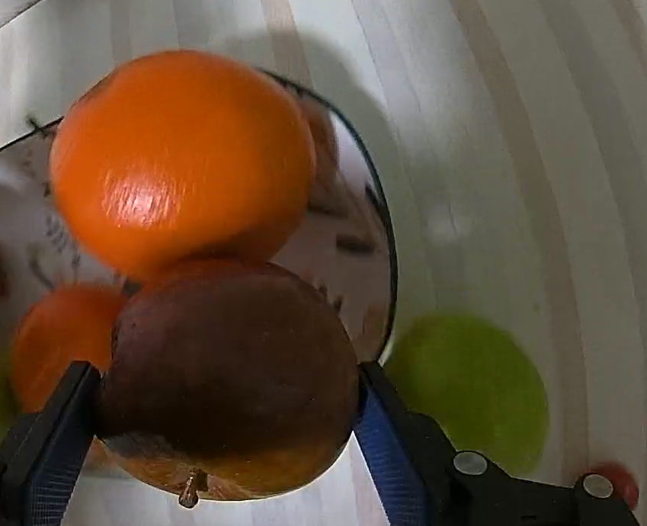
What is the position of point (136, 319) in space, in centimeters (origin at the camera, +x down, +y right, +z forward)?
(1.3, -4.0, 9.6)

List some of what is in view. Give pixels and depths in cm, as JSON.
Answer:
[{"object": "plate", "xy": [382, 218], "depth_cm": 14.7}, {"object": "striped cloth", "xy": [531, 73], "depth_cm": 16.8}, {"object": "big orange", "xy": [180, 160], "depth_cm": 11.5}, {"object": "dark red-brown apple", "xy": [234, 348], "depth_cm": 8.7}]

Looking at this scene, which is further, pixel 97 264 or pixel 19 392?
pixel 97 264

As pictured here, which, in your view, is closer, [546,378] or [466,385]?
[466,385]

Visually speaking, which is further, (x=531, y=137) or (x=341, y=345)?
(x=531, y=137)

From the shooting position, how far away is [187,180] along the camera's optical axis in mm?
116

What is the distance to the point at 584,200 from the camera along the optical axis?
16.1cm

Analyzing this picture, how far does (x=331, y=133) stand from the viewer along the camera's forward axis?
15.5 centimetres

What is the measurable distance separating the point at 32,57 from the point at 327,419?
272 mm

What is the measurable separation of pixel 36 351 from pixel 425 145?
162 mm

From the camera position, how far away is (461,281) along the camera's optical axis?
169mm

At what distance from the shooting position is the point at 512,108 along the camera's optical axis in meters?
0.169

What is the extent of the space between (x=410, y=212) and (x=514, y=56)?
3.14 inches

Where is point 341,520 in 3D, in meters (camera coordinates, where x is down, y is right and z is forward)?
(0.102, 0.011, 0.170)

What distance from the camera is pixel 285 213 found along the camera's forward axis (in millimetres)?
136

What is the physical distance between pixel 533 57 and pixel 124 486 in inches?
10.29

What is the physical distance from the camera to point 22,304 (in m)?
0.203

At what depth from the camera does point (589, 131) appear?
16.1 centimetres
